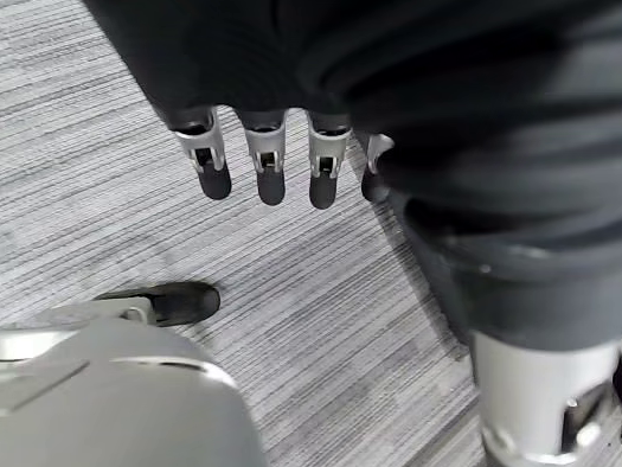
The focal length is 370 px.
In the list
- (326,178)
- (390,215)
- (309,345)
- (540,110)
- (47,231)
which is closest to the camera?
(540,110)

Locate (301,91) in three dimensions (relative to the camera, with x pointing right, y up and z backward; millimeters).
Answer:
(-2, 28, -76)

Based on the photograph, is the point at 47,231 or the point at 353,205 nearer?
the point at 47,231

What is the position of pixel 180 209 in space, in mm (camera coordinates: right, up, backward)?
(-202, 37, -587)

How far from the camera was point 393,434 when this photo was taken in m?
0.671

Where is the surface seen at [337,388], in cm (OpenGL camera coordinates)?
(4.6, -27.3, -64.2)

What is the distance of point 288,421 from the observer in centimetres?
60.8

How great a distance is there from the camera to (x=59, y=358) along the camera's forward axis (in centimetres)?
15.0

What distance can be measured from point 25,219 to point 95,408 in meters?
0.517

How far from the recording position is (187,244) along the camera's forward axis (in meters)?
0.585

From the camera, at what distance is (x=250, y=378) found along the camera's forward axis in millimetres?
594

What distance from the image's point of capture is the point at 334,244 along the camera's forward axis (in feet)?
2.198

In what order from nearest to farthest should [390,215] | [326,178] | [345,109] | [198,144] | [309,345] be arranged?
[345,109] < [198,144] < [326,178] < [309,345] < [390,215]

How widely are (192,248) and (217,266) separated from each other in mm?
47

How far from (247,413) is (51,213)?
51.8 cm

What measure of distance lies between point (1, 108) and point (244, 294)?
0.416 meters

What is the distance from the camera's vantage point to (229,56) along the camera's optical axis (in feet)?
0.233

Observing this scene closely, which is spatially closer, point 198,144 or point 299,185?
point 198,144

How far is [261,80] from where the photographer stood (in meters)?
0.075

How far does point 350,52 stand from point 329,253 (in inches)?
24.32

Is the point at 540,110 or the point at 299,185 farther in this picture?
the point at 299,185

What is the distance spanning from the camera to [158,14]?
65 millimetres

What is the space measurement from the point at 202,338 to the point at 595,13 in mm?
604
